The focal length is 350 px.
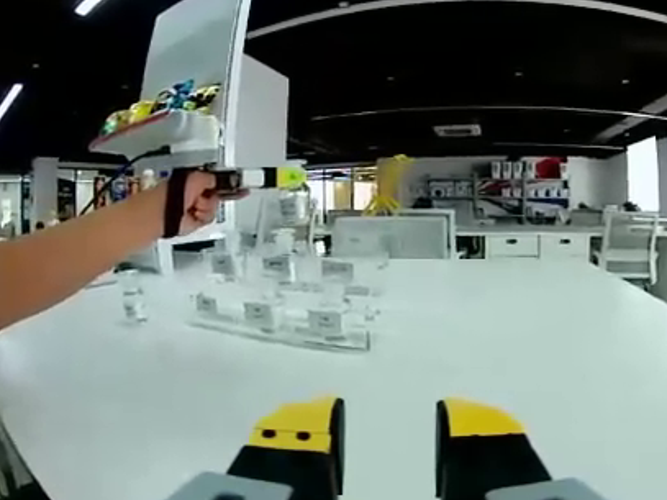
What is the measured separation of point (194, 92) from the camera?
3.939 feet

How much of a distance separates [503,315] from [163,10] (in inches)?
146.35

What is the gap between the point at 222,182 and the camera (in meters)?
0.451

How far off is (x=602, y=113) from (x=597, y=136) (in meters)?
0.564

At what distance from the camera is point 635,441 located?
0.545ft

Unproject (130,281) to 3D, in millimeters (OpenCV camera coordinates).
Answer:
(-373, 59, 551)

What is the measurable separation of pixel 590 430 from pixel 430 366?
21.0cm

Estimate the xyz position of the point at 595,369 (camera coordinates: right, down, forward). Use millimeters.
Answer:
(297, 147, 300)

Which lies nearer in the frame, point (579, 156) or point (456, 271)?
point (456, 271)

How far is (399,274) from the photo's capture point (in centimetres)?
96.5

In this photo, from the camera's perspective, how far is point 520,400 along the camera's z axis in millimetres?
280

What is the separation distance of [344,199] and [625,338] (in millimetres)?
5153

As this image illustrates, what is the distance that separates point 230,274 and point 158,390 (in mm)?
282

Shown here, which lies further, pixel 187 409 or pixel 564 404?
pixel 187 409

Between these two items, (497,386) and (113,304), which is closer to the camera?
(497,386)

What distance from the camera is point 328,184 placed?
5464 millimetres

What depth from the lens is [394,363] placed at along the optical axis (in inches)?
16.12

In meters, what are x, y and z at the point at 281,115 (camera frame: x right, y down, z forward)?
(-0.650, -1.543, 3.791)

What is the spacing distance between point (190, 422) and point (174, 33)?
185.7cm

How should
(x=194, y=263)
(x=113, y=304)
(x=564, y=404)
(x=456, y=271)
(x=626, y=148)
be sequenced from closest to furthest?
(x=564, y=404)
(x=113, y=304)
(x=456, y=271)
(x=194, y=263)
(x=626, y=148)

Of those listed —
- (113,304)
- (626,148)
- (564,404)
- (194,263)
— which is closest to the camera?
(564,404)

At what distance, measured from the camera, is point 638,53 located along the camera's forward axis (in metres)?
2.207

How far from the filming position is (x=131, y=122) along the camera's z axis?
119.1cm
